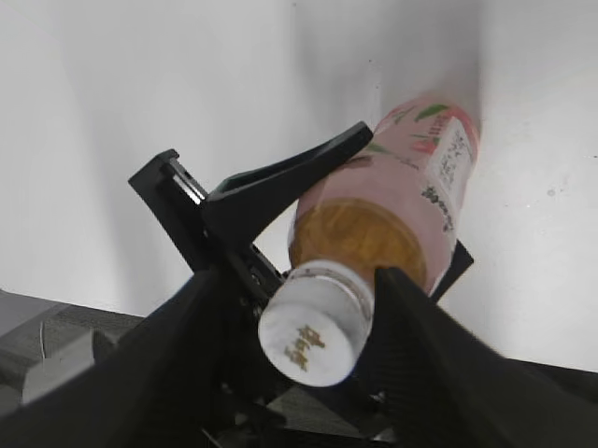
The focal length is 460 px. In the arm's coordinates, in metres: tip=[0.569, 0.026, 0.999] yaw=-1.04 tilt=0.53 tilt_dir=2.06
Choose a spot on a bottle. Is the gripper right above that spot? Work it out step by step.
Bottle: at (383, 212)
Going straight down, the gripper lands at: (357, 238)
Error right in the picture ≈ 0.004 m
Error up in the picture ≈ 0.006 m
Picture right, in the arm's axes = (cos(yaw), sin(yaw)) = (cos(-1.04), sin(-1.04)) = (0.506, -0.862)
Picture up, in the arm's axes = (-sin(yaw), cos(yaw)) = (0.862, 0.506)
Move = error right * picture right + error up * picture up = 0.004 * (0.506, -0.862) + 0.006 * (0.862, 0.506) = (0.007, 0.000) m
Target = tip + move = (0.569, 0.026) + (0.007, 0.000) = (0.576, 0.026) m
Length of the move = sqrt(0.007^2 + 0.000^2) = 0.007 m
Lined up (within 0.02 m)? 0.007 < 0.02, so yes
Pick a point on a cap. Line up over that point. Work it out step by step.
Cap: at (314, 329)
Going straight down, the gripper lands at: (357, 238)
Error right in the picture ≈ 0.002 m
Error up in the picture ≈ -0.013 m
Picture right, in the arm's axes = (cos(yaw), sin(yaw)) = (cos(-1.04), sin(-1.04)) = (0.506, -0.862)
Picture up, in the arm's axes = (-sin(yaw), cos(yaw)) = (0.862, 0.506)
Move = error right * picture right + error up * picture up = 0.002 * (0.506, -0.862) + (-0.013) * (0.862, 0.506) = (-0.010, -0.008) m
Target = tip + move = (0.569, 0.026) + (-0.010, -0.008) = (0.559, 0.018) m
Length of the move = sqrt((-0.010)^2 + (-0.008)^2) = 0.013 m
Lined up to begin with (within 0.02 m)? 0.013 < 0.02, so yes
